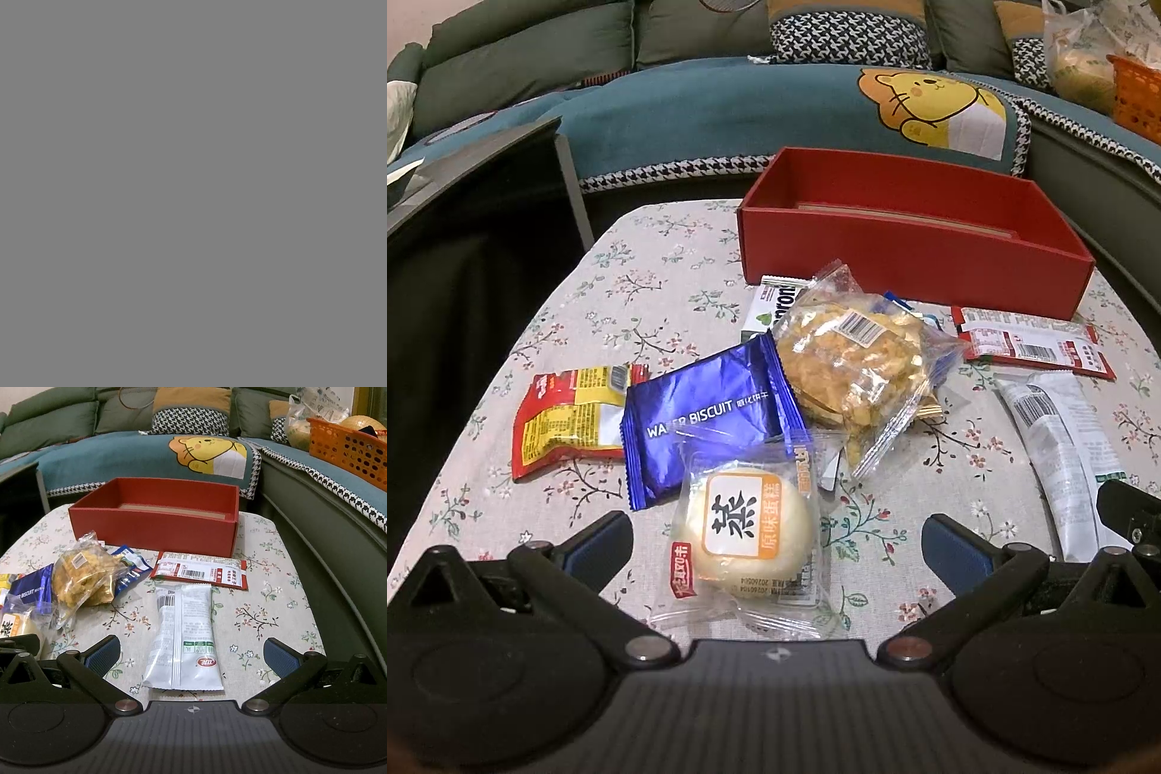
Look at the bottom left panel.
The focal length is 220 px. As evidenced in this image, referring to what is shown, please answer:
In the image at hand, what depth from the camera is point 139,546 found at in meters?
0.35

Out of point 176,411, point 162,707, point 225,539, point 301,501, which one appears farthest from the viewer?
point 176,411

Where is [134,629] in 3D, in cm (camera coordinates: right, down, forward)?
(-6.7, 5.6, 24.3)

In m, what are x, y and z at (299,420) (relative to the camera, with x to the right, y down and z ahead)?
(0.387, -0.592, 0.588)

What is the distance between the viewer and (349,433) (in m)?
0.34

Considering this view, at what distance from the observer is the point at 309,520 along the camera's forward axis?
40.8cm

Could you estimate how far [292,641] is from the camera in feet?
0.78

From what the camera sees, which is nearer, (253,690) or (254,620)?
(253,690)

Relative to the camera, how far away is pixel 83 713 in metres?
0.05

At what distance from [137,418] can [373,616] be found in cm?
123.5

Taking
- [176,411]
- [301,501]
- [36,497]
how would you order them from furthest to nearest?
[176,411]
[36,497]
[301,501]

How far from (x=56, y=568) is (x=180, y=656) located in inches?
7.96

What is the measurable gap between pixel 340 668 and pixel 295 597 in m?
0.24

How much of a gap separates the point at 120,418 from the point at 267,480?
897 millimetres

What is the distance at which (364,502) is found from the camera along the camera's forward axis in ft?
0.82

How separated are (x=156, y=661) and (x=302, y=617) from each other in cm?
19.4

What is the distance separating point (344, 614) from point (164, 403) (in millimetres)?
1077

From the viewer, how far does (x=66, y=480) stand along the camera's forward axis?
567 mm

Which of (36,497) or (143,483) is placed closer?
(143,483)

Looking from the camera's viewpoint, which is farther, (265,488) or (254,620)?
(265,488)

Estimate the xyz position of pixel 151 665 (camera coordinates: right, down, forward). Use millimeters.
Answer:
(-39, 78, 192)

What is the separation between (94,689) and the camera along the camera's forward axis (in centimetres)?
6.0

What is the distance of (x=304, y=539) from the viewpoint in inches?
16.93
